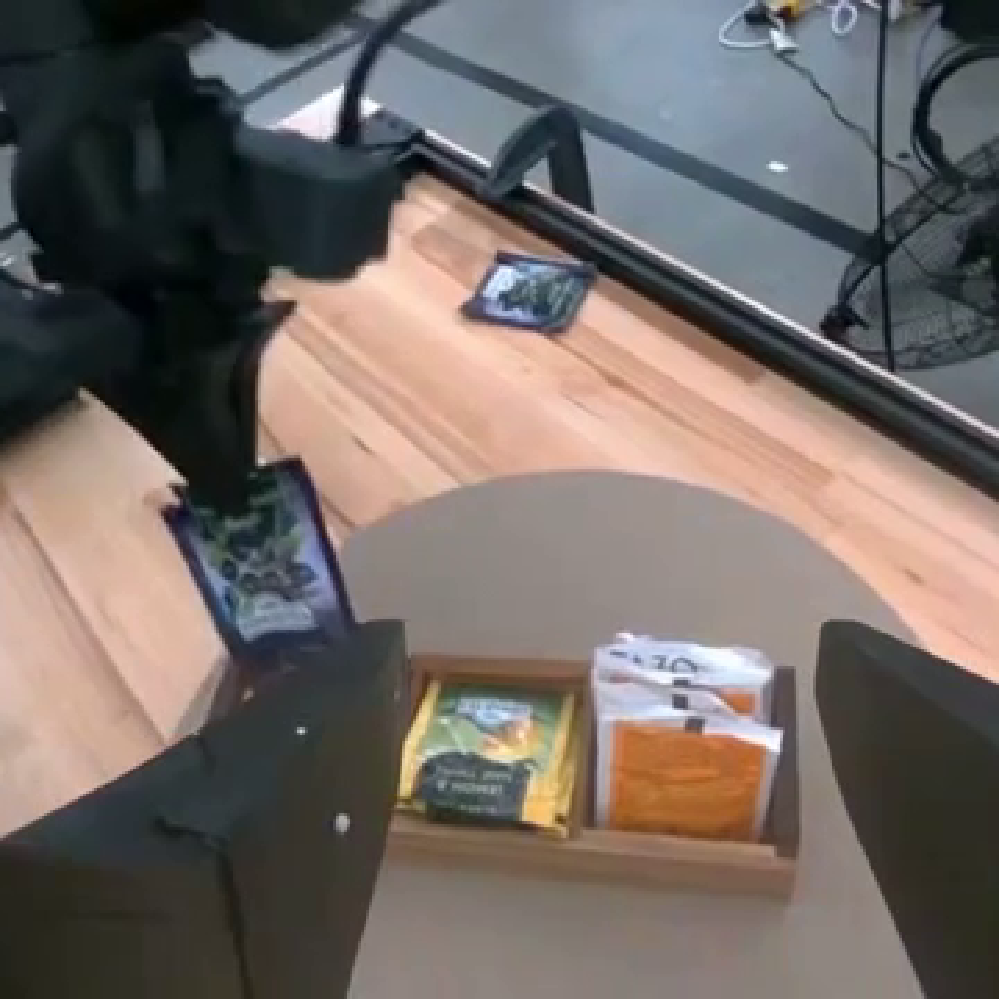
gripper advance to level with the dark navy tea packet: 0.215 meters
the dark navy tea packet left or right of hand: left
